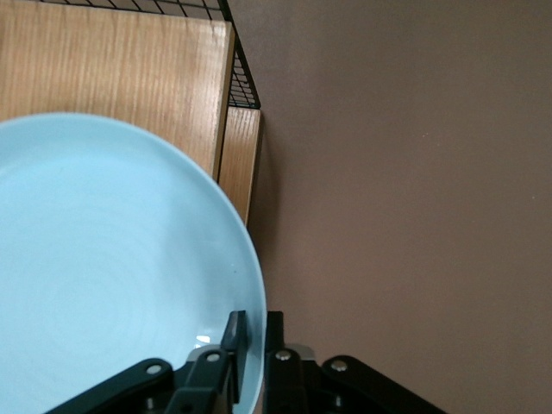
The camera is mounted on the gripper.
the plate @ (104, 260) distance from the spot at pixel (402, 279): 261 millimetres
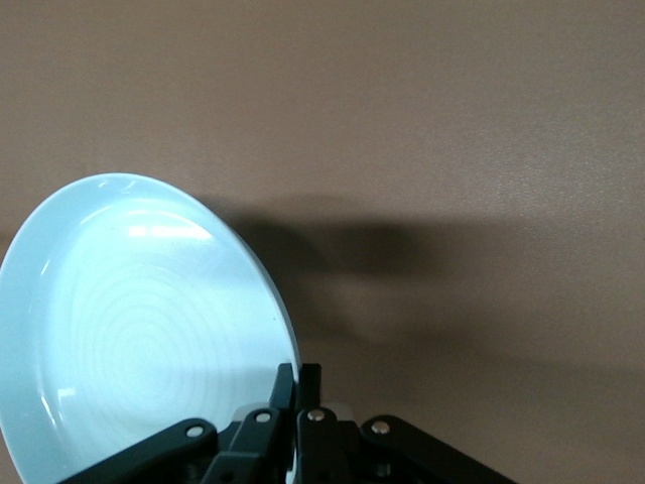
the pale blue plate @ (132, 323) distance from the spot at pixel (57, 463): 82 millimetres
